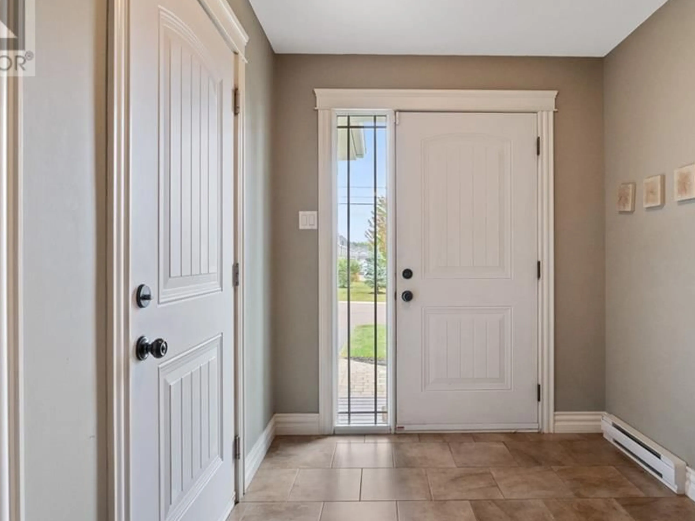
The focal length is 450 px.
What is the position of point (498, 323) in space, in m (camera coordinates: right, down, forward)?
(0.98, 0.41, 2.87)

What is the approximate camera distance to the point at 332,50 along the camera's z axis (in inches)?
110

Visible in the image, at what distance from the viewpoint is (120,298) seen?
119cm

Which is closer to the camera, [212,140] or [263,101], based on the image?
[212,140]

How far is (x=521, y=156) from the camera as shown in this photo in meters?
2.82

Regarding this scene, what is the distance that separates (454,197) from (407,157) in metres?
0.40

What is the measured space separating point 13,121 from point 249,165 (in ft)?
4.84

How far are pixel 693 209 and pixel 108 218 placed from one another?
2.36m

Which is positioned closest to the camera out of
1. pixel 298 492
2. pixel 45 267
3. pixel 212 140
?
pixel 45 267

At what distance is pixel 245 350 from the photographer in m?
2.23

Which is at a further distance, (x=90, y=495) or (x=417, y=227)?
(x=417, y=227)

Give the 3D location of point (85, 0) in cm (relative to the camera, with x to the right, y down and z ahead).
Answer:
(-60, -60, 107)

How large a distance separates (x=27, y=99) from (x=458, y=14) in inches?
82.8

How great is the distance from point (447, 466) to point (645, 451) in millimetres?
1050

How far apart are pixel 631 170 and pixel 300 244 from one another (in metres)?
2.03

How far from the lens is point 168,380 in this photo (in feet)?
4.85

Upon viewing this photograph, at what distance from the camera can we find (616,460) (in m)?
2.44

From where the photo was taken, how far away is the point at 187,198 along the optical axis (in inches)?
62.4

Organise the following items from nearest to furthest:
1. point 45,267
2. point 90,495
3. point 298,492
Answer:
point 45,267, point 90,495, point 298,492

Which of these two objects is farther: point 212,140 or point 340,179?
point 340,179

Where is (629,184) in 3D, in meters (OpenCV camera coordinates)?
(1.65, -0.45, 2.51)

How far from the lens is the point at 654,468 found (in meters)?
2.22

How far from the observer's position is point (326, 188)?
285cm
